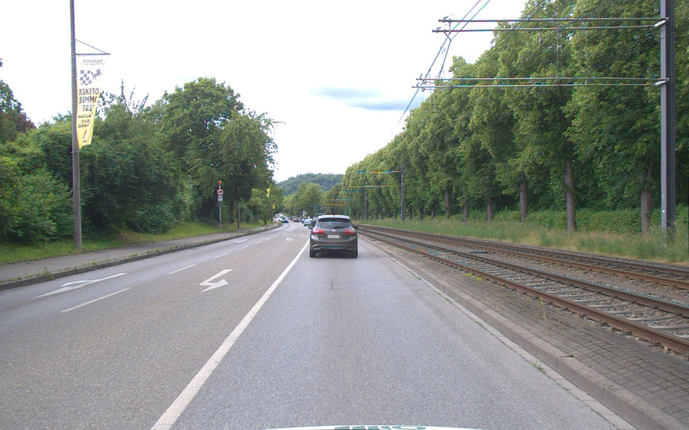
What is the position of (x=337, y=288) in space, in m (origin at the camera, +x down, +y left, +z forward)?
(1.54, 0.27, 12.12)

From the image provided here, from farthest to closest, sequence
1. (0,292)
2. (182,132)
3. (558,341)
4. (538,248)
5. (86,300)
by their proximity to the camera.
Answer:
1. (182,132)
2. (538,248)
3. (0,292)
4. (86,300)
5. (558,341)

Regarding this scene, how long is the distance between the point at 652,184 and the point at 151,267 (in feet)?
68.7

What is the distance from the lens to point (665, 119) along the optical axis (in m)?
20.6

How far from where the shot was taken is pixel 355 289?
39.0ft

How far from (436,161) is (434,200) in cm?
931

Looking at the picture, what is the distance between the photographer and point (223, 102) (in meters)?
60.9

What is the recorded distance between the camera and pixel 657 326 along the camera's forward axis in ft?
26.9

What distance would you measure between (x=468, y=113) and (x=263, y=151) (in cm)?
2027

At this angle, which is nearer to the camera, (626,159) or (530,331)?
(530,331)

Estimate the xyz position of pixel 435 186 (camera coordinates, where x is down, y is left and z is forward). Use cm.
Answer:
(-276, -977, 6637)

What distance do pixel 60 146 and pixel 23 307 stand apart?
17796mm

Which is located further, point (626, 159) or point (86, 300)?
point (626, 159)

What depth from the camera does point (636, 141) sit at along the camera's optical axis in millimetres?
24275

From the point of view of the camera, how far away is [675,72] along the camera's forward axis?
2049cm

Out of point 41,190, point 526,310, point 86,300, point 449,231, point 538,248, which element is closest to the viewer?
point 526,310

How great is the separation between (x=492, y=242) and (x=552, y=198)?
12104 mm

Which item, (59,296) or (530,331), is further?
(59,296)

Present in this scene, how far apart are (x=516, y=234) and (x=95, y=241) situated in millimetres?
21078

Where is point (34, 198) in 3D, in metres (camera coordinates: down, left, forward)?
(-0.45, 11.34, 20.79)

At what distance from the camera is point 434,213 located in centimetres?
7295

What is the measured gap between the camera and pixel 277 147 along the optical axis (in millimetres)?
58911

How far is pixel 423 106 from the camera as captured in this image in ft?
214
